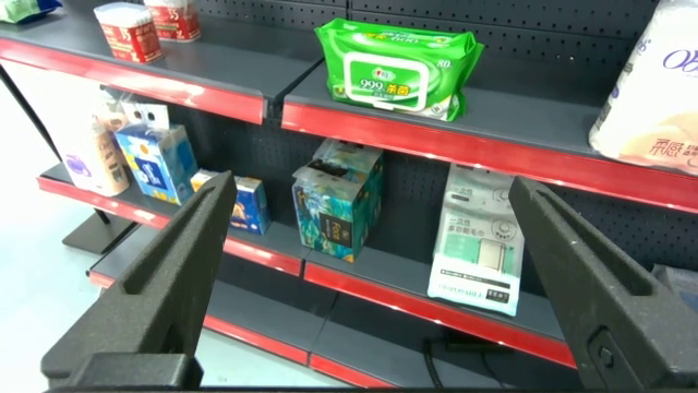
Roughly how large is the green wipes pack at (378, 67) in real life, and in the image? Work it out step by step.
True size ≈ 18.7 cm
Endpoints: (326, 62), (467, 77)
Apparent size = sqrt((467 - 326)^2 + (77 - 62)^2) = 142 px
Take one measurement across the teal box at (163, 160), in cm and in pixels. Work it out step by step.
True size ≈ 15.0 cm
Endpoints: (133, 174), (191, 148)
Apparent size = sqrt((191 - 133)^2 + (174 - 148)^2) = 64 px
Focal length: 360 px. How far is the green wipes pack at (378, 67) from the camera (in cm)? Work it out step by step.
Distance from the camera = focal length * true size / apparent size = 360 * 18.7 / 142 = 47.4 cm
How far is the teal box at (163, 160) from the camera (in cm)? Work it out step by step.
Distance from the camera = focal length * true size / apparent size = 360 * 15.0 / 64 = 84.4 cm
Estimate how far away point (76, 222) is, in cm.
144.9
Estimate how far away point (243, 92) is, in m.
0.541
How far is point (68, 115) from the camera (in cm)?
78.6
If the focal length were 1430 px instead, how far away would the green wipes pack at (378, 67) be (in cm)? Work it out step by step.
Distance from the camera = focal length * true size / apparent size = 1430 * 18.7 / 142 = 188.3 cm
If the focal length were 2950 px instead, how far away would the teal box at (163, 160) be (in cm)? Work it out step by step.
Distance from the camera = focal length * true size / apparent size = 2950 * 15.0 / 64 = 691.4 cm
